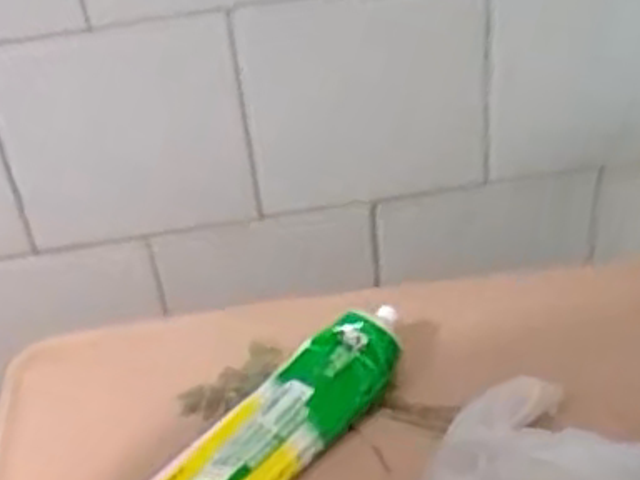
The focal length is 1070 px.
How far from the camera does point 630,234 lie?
740mm

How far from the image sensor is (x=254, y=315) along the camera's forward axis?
24.93 inches

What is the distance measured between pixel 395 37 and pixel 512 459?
0.879 ft

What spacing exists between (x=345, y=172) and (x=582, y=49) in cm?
16.3

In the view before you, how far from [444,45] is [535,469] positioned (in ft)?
0.889

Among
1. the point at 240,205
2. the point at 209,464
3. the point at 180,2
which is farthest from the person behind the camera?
the point at 240,205

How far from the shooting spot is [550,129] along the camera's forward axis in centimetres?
71.3

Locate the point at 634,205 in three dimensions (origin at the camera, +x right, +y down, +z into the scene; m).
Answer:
(0.209, -0.022, 0.731)

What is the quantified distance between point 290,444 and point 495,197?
0.887 ft

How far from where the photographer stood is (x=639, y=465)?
49.8cm

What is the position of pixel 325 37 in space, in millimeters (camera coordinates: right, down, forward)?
(3, -118, 641)

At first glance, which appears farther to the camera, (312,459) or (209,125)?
(209,125)

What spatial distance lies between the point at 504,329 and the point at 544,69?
17.4 centimetres

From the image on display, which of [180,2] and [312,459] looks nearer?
[312,459]

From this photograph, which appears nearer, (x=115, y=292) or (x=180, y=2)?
(x=180, y=2)

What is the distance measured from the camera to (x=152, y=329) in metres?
0.629

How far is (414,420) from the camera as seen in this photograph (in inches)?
21.88

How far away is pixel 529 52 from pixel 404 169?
106 millimetres

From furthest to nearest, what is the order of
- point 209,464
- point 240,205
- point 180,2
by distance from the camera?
1. point 240,205
2. point 180,2
3. point 209,464

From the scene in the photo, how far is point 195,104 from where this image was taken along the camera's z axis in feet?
2.179

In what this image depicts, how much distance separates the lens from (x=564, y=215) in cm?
73.6

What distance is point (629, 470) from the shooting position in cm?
49.8

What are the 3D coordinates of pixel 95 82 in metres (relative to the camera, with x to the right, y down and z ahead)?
(-0.134, -0.094, 0.645)
